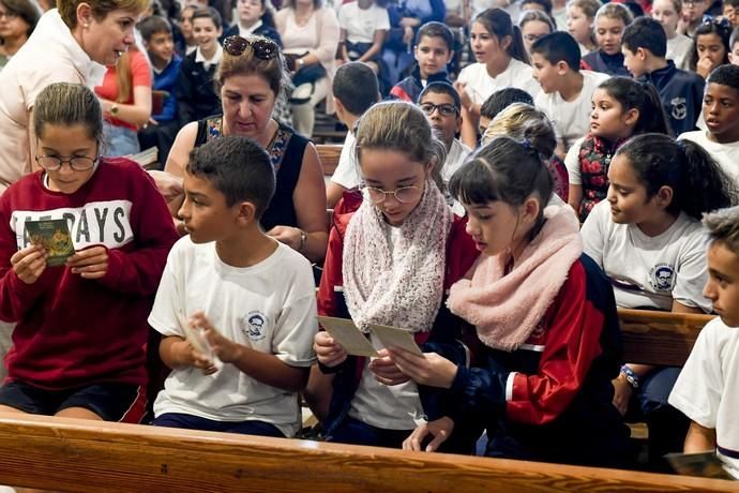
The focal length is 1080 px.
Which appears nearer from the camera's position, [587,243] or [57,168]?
[57,168]

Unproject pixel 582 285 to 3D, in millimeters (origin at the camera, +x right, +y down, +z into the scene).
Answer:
(472, 87, 2406)

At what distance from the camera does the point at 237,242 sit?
105 inches

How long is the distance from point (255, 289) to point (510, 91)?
221 cm

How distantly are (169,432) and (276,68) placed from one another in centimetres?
137

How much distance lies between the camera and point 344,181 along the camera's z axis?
4371mm

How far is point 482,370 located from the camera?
2459mm

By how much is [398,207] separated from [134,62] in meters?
3.42

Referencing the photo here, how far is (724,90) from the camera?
4.39 m

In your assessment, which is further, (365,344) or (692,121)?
(692,121)

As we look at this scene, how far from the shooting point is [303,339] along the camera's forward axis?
263cm

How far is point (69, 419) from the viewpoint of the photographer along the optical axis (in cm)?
228

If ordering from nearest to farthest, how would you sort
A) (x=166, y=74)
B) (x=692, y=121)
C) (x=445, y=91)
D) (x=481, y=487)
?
1. (x=481, y=487)
2. (x=445, y=91)
3. (x=692, y=121)
4. (x=166, y=74)

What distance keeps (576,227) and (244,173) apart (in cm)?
81

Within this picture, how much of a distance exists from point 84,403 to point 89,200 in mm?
528

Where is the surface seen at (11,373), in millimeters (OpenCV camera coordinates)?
(-945, 335, 2859)

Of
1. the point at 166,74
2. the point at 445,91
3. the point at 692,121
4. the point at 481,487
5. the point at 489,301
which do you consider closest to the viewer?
the point at 481,487

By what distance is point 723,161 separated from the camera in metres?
4.23

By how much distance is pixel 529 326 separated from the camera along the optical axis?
244 centimetres

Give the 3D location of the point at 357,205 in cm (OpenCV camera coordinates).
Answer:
(-3, -11, 296)

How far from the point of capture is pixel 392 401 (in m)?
2.66

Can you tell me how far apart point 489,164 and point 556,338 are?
42 cm
